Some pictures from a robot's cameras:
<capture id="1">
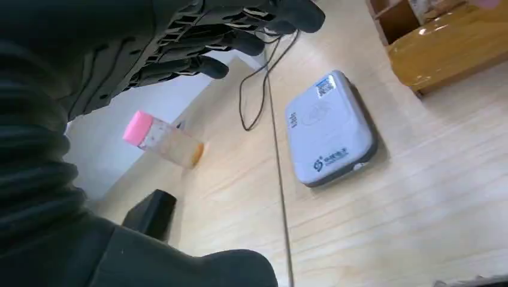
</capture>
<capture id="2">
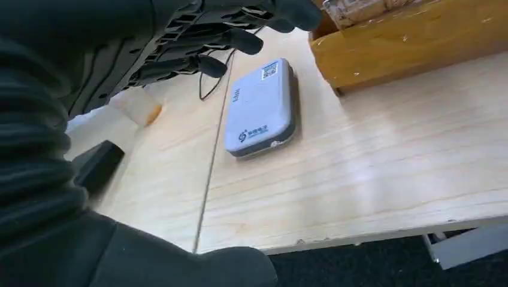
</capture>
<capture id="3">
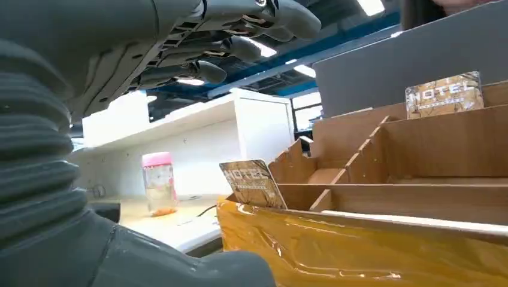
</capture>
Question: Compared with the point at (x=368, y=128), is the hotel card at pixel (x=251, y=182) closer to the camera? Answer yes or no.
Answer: Yes

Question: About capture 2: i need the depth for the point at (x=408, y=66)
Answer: It's roughly 235 millimetres from the lens.

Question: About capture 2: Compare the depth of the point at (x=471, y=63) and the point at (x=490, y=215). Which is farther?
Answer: The point at (x=471, y=63), I'd say.

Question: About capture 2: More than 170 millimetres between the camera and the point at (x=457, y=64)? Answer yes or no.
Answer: Yes

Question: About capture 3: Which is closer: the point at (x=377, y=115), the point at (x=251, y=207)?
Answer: Pretty sure it's the point at (x=251, y=207).

